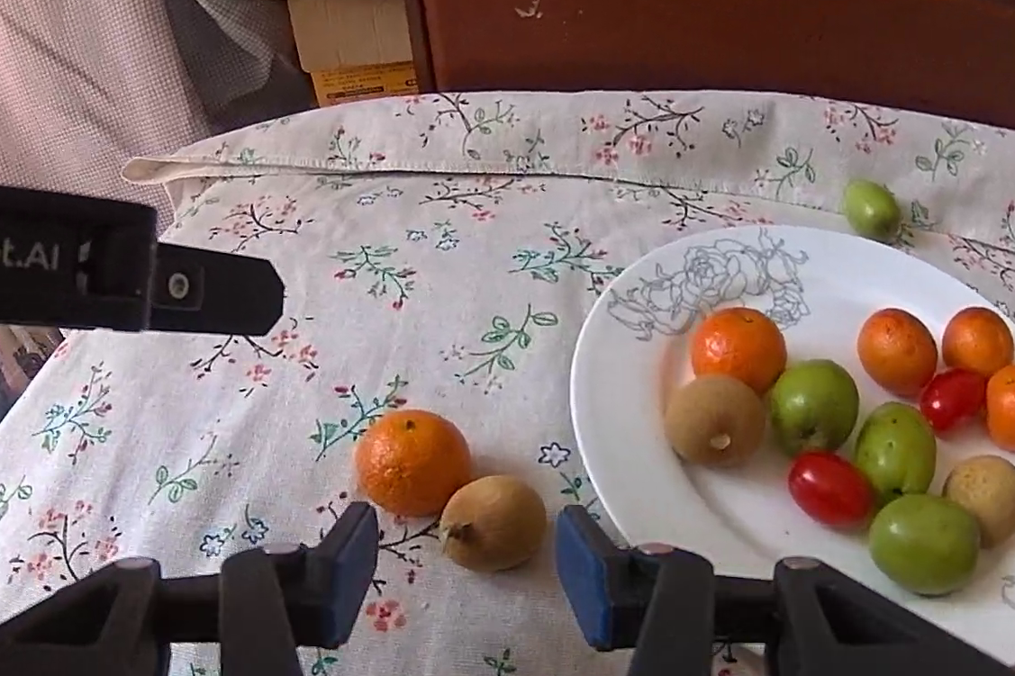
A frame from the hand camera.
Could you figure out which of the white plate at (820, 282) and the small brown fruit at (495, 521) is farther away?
the white plate
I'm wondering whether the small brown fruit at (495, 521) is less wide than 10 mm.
no
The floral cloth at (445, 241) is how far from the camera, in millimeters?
around 305 mm
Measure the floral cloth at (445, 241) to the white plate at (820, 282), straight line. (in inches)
around 6.6 in
